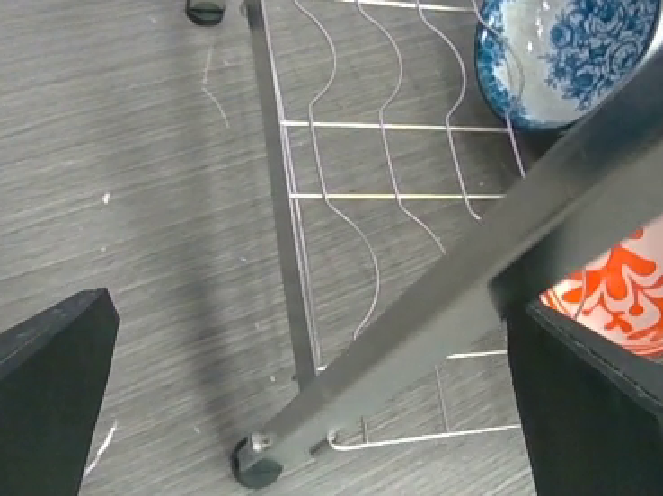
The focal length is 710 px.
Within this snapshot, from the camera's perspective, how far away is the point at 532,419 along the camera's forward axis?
13.4 cm

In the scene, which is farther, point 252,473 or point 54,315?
point 252,473

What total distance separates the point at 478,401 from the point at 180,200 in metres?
0.186

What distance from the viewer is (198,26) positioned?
41.4 centimetres

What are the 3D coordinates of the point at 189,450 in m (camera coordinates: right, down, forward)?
(-0.064, 0.091, 0.318)

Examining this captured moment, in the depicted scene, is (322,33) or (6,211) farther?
(322,33)

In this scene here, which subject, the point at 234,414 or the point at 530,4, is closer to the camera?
the point at 234,414

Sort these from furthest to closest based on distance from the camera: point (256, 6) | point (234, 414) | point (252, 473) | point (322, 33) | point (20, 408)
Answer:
point (322, 33) → point (256, 6) → point (234, 414) → point (252, 473) → point (20, 408)

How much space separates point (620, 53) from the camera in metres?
0.382

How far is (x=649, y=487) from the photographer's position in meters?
0.089

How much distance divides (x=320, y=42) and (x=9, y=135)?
19.0cm

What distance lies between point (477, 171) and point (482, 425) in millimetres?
151

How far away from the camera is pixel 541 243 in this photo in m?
0.108

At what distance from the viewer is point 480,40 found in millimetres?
410

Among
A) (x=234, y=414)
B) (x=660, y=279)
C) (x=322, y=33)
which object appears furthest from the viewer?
(x=322, y=33)

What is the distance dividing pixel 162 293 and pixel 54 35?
16.4cm

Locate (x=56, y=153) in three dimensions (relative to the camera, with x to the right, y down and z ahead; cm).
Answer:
(-14.1, -4.8, 35.7)

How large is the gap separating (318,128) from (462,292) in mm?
293

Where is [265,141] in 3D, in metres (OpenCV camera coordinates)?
(-0.037, -0.060, 0.394)

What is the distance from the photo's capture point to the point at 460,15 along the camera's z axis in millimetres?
475

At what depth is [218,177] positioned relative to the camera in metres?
0.377

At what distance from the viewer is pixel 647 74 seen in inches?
3.24

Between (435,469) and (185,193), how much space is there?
0.617ft
